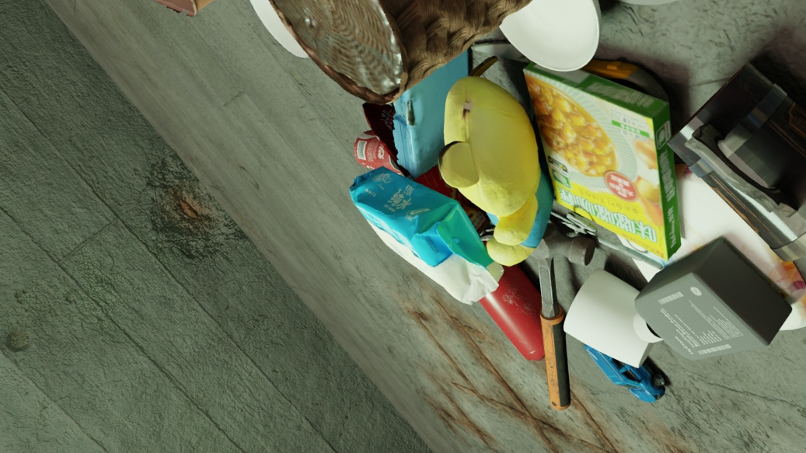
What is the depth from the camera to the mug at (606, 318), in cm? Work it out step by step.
Opposite edges: (577, 292), (659, 340)
True span across the view: about 10.5 cm
Apparent span = sqrt((659 - 577)^2 + (340 - 292)^2) = 95 px
Focal length: about 710 px
Distance = focal length * true span / apparent span = 710 * 10.5 / 95 = 78.5 cm
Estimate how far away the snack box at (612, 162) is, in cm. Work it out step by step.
Opposite edges: (529, 63), (669, 258)
True span across the view: about 20.5 cm
Apparent span = sqrt((669 - 529)^2 + (258 - 63)^2) = 240 px
Distance = focal length * true span / apparent span = 710 * 20.5 / 240 = 60.6 cm
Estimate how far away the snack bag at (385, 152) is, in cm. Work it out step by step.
Opposite edges: (365, 103), (479, 234)
True span across the view: about 21.2 cm
Apparent span = sqrt((479 - 365)^2 + (234 - 103)^2) = 174 px
Distance = focal length * true span / apparent span = 710 * 21.2 / 174 = 86.5 cm
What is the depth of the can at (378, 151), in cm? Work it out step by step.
Opposite edges: (368, 130), (400, 174)
True span across the view: about 7.4 cm
Apparent span = sqrt((400 - 368)^2 + (174 - 130)^2) = 54 px
Distance = focal length * true span / apparent span = 710 * 7.4 / 54 = 97.3 cm
